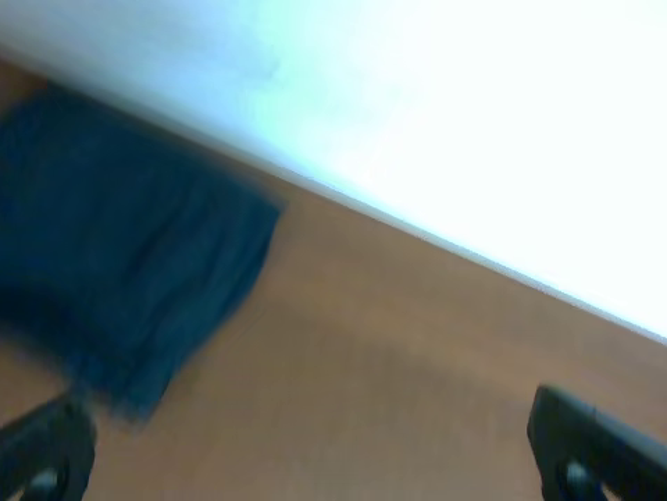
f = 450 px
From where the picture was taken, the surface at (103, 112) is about 16 in away.
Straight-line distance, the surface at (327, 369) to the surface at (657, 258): 14 in.
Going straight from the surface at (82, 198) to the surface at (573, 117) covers 16 in.
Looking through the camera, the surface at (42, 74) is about 19 in away.
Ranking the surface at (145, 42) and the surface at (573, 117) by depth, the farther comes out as the surface at (145, 42).
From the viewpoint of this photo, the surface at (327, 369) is 18 in away.
